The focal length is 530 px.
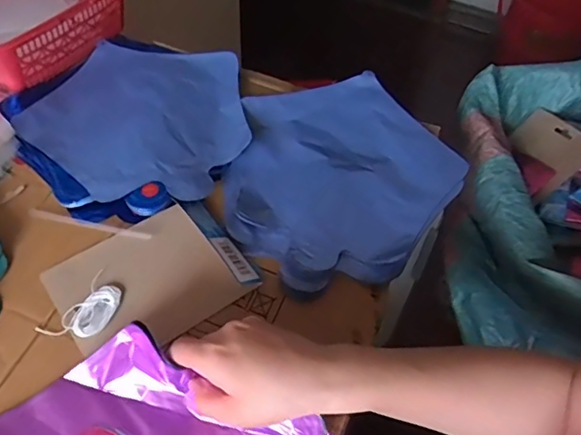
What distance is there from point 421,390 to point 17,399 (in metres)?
0.292

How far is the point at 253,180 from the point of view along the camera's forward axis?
20.13 inches

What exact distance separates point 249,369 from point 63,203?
259 millimetres

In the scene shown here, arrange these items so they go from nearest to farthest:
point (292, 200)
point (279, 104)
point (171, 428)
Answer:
point (171, 428)
point (292, 200)
point (279, 104)

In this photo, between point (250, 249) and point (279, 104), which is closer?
point (250, 249)

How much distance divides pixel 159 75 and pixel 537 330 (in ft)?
1.662

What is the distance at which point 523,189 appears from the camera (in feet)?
2.014

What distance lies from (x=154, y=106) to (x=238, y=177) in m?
0.131

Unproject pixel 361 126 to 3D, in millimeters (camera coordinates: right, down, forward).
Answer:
(80, -102, 589)

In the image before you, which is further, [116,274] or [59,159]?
[59,159]

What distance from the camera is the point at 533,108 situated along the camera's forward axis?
766mm

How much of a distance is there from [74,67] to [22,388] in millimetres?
380

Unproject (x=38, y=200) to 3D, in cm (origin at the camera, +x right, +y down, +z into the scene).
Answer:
(-24.0, -1.6, 50.4)

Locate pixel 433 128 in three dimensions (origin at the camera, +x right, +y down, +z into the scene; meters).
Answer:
(0.164, -0.101, 0.601)

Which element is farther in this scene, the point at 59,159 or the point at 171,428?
the point at 59,159

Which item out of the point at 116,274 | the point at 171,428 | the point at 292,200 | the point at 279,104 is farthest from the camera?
the point at 279,104

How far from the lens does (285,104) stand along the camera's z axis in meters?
0.590

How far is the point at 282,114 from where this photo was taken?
1.917 ft

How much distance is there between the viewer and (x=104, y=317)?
0.430 metres

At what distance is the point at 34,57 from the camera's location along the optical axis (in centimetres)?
56.6

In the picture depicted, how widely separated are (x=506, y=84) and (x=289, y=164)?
421 mm

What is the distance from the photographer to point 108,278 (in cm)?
45.0

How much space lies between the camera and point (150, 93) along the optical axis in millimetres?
581
